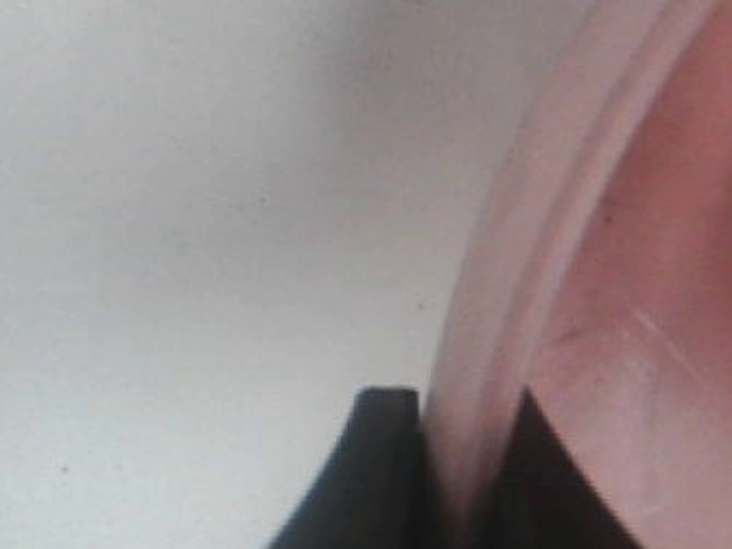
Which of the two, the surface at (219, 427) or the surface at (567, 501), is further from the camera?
the surface at (219, 427)
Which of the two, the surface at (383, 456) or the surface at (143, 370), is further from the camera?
the surface at (143, 370)
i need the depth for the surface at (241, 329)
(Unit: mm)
203mm
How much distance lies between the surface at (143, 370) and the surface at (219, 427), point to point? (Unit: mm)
19mm
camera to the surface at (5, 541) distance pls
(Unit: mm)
206mm
